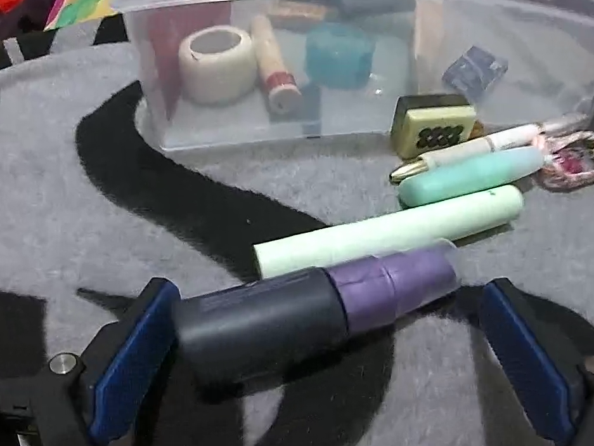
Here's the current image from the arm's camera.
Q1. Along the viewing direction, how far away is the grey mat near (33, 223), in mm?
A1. approx. 125 millimetres

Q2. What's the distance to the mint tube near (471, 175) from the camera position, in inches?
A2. approx. 5.9 inches

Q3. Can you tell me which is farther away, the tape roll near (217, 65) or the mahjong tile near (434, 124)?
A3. the mahjong tile

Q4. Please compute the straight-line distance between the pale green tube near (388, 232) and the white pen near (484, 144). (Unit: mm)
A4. approx. 77 millimetres

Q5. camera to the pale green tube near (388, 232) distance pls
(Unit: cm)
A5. approx. 12.8 centimetres

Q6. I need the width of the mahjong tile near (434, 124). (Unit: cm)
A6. approx. 2.6 centimetres

